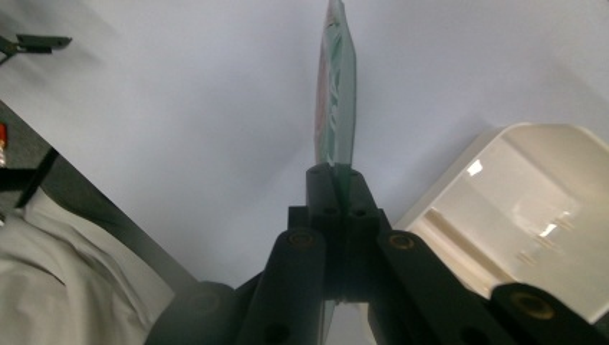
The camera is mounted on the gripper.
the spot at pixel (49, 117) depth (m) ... 0.354
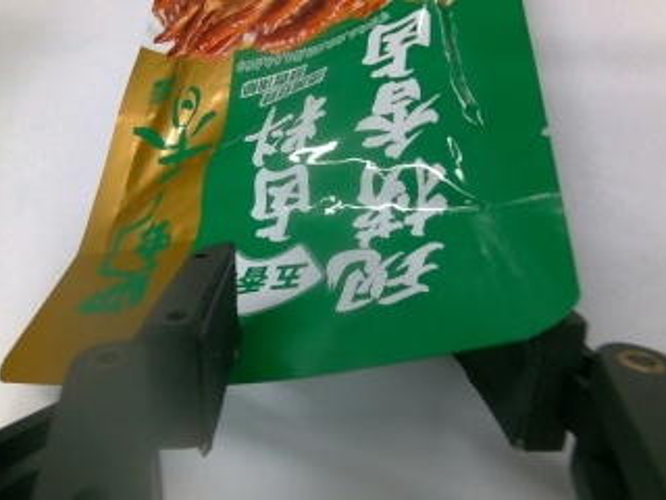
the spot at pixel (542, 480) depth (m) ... 0.096
